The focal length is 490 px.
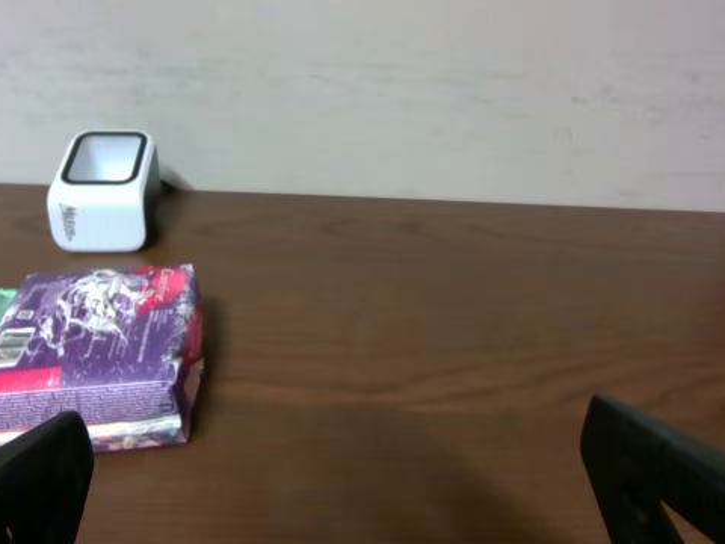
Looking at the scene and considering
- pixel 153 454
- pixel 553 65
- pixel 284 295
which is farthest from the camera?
pixel 553 65

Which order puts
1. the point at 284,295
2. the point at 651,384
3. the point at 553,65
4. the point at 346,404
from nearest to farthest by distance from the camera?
1. the point at 346,404
2. the point at 651,384
3. the point at 284,295
4. the point at 553,65

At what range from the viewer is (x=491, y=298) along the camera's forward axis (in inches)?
17.36

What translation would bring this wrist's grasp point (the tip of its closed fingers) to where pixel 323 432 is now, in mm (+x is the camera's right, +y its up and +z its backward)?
(-16, -64, -205)

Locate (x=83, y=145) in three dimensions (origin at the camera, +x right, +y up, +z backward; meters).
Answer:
(-0.282, 0.128, -0.473)

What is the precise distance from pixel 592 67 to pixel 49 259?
60.0cm

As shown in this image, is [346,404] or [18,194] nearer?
[346,404]

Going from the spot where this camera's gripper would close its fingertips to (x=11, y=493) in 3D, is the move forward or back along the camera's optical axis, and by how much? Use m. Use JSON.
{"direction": "back", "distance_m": 0.027}

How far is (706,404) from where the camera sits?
350mm

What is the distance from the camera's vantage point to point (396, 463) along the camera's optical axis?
0.937ft

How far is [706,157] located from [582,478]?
19.83 inches

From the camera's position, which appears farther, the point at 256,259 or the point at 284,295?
the point at 256,259

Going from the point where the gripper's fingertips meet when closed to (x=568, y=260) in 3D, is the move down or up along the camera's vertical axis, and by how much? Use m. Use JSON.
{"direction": "up", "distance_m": 0.046}

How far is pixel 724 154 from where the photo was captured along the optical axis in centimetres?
61.5

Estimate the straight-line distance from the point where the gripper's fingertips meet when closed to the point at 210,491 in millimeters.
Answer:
198

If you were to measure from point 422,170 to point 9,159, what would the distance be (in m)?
0.508

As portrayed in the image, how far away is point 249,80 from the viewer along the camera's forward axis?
540 millimetres

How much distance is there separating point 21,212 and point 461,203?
51.5 centimetres

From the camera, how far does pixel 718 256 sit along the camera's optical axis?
546 millimetres

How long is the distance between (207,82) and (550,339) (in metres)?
0.440

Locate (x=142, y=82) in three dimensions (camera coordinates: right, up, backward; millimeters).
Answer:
(-249, 214, -533)

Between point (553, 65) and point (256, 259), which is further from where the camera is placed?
point (553, 65)

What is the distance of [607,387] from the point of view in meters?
0.356

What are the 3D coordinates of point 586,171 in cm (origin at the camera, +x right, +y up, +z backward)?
(27.2, 12.2, -61.7)

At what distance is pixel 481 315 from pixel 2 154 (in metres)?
0.587

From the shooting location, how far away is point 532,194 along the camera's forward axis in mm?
628

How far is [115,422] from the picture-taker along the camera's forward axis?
10.02 inches
